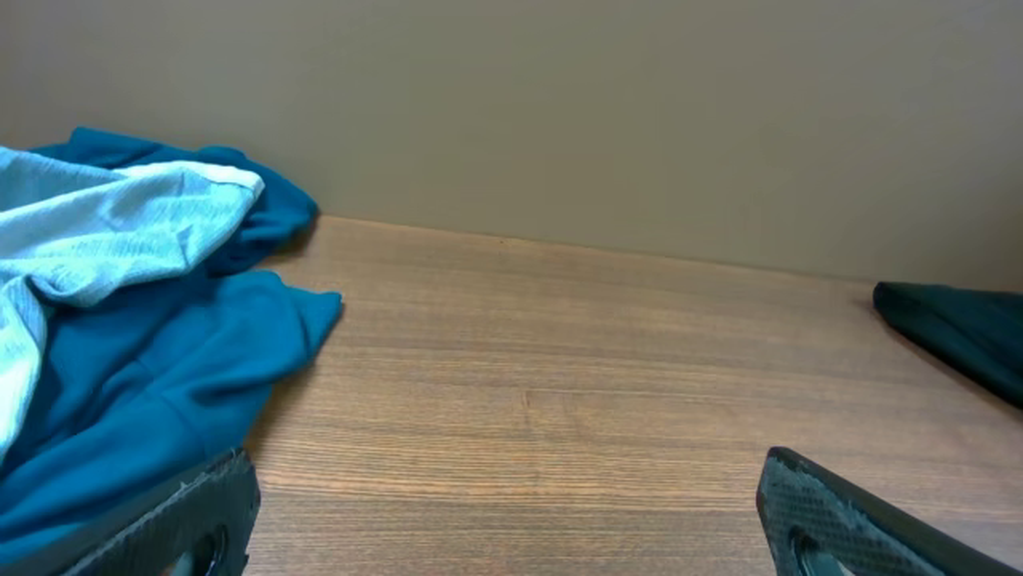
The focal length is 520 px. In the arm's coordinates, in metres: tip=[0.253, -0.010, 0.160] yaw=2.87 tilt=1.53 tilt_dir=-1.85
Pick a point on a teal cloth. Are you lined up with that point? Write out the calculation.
Teal cloth: pixel (160, 384)
Spot straight below the gripper: below the picture
Offset right in the picture: about -0.172 m
Offset up in the picture: about 0.155 m
Picture right, in the arm's axes = (cos(yaw), sin(yaw)) = (cos(2.87), sin(2.87)) = (-0.963, 0.268)
Picture up, in the arm's axes = (-sin(yaw), cos(yaw)) = (-0.268, -0.963)
Move = offset right * picture right + offset up * picture up = -0.172 * (-0.963, 0.268) + 0.155 * (-0.268, -0.963) = (0.124, -0.195) m
Goal = tip + move = (0.253, -0.010) + (0.124, -0.195) = (0.377, -0.205) m
Length of the move = sqrt(0.124^2 + (-0.195)^2) = 0.231 m
Lined up (within 0.02 m)? 0.231 >= 0.02, so no
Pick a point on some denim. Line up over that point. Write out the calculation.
Denim: pixel (111, 224)
Spot straight below the gripper: below the picture
Offset right in the picture: about -0.286 m
Offset up in the picture: about 0.292 m
Picture right, in the arm's axes = (cos(yaw), sin(yaw)) = (cos(2.87), sin(2.87)) = (-0.963, 0.268)
Picture up, in the arm's axes = (-sin(yaw), cos(yaw)) = (-0.268, -0.963)
Move = offset right * picture right + offset up * picture up = -0.286 * (-0.963, 0.268) + 0.292 * (-0.268, -0.963) = (0.197, -0.358) m
Goal = tip + move = (0.253, -0.010) + (0.197, -0.358) = (0.450, -0.368) m
Length of the move = sqrt(0.197^2 + (-0.358)^2) = 0.409 m
Already lined up (within 0.02 m)? 0.409 >= 0.02, so no
